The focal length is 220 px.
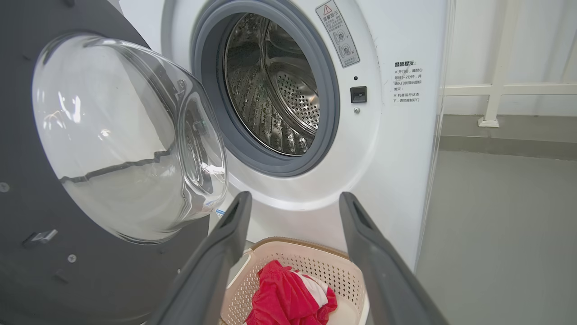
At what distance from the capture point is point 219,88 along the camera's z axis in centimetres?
47.2

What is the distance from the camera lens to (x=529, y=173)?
2.263 feet

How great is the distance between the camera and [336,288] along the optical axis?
0.476 metres

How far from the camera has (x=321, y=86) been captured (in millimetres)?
301

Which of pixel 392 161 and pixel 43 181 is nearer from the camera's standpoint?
pixel 43 181

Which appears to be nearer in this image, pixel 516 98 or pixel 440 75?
pixel 440 75

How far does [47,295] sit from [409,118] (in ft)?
1.188

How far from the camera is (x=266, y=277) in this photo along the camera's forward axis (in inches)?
15.55

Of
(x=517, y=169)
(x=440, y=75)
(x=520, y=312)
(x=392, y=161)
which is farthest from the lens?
(x=517, y=169)

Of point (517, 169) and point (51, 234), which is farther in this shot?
point (517, 169)

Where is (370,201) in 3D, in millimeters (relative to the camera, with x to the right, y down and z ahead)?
(128, 62, 344)

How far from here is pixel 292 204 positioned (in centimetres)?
48.3

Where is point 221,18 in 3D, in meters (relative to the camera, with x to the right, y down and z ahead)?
(-0.100, -0.216, 0.331)

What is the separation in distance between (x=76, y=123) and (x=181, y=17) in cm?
27.1

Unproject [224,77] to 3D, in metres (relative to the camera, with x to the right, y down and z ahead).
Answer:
(-0.134, -0.179, 0.472)

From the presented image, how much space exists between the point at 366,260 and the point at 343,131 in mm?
269

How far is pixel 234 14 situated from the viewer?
33.6cm

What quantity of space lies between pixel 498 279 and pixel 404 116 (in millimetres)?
470

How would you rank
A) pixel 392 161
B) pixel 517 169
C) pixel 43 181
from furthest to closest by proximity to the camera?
pixel 517 169
pixel 392 161
pixel 43 181

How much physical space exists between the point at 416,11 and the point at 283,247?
0.477 meters

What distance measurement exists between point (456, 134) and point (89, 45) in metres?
1.029

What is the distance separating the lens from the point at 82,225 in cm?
18.5

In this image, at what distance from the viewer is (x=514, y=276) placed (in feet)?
1.440
